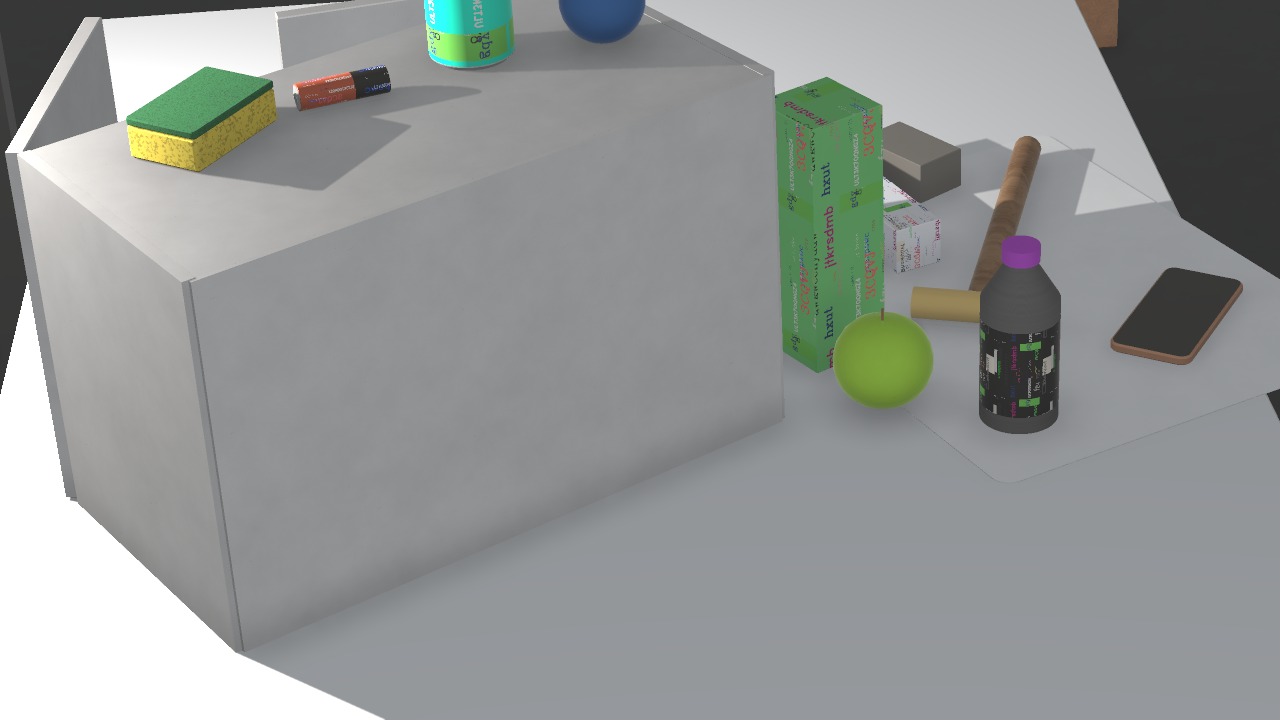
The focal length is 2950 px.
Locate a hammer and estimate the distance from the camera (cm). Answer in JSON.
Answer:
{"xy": [991, 246], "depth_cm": 253.4}

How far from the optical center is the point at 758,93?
2.202m

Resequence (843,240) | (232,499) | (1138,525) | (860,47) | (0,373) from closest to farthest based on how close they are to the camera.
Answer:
(232,499) < (1138,525) < (843,240) < (860,47) < (0,373)

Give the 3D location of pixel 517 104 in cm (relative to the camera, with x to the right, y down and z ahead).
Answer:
(-9.0, -18.9, 218.0)

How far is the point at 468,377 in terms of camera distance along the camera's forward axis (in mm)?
2143

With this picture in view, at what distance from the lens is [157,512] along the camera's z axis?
7.079ft

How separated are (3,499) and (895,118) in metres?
0.961

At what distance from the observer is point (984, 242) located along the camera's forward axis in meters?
2.552

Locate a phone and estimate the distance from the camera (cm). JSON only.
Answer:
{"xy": [1176, 316], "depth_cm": 244.9}

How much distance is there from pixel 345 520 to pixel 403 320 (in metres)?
0.156

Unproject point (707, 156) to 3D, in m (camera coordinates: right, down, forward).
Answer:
(0.050, -0.151, 2.196)

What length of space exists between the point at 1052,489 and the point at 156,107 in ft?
2.394

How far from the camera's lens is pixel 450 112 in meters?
2.174

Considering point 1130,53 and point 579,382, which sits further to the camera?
point 1130,53

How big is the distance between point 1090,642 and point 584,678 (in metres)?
0.357

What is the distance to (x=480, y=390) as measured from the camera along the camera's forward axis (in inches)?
84.83

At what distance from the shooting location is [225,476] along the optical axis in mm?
2048

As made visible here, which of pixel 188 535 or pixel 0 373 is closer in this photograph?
pixel 188 535

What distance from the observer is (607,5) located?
2.224 m
